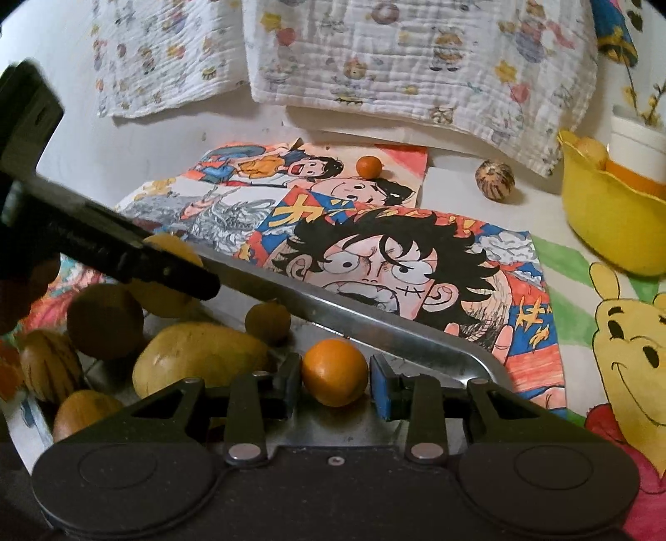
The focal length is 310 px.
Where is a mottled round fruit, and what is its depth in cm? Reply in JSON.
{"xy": [267, 320], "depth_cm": 18.1}
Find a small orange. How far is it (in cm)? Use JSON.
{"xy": [334, 373], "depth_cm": 13.3}
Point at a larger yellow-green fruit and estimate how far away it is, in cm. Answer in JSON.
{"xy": [211, 352], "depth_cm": 12.7}
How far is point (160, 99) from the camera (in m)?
0.468
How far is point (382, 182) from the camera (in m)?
0.374
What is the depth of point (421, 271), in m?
0.239
